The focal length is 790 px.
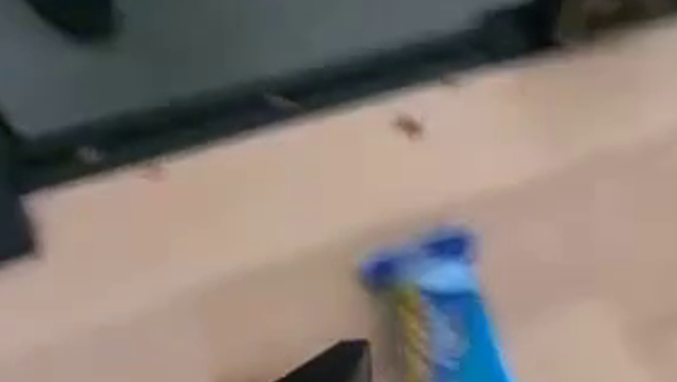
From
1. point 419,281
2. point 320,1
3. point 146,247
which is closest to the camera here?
point 419,281

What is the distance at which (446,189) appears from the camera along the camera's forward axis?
270 millimetres

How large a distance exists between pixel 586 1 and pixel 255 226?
13.8 cm

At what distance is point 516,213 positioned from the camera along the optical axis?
26.7 centimetres

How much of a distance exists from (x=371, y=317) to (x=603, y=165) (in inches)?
4.03

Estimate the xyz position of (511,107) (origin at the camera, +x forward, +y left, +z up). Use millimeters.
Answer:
(282, -64, 31)

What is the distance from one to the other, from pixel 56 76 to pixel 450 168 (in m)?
0.884

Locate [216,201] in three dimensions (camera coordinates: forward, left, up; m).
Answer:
(0.268, 0.038, -0.004)

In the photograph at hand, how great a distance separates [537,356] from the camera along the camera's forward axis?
0.816 feet

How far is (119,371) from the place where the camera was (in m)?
0.249

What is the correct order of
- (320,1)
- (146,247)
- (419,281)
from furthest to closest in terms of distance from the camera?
(320,1), (146,247), (419,281)

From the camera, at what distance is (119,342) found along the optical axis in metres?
0.253

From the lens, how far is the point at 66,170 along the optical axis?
0.271 metres

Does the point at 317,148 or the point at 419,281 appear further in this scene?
the point at 317,148

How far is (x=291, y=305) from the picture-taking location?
0.254 meters

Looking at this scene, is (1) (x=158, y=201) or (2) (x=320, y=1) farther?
(2) (x=320, y=1)

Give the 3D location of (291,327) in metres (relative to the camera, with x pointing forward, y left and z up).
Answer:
(0.252, 0.014, -0.043)

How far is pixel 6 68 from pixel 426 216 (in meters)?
0.916

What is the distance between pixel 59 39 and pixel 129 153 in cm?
87.5

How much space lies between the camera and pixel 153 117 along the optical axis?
0.277 metres

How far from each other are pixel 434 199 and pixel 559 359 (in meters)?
0.069

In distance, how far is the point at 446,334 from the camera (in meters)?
0.227

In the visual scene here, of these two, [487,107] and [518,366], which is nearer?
[518,366]
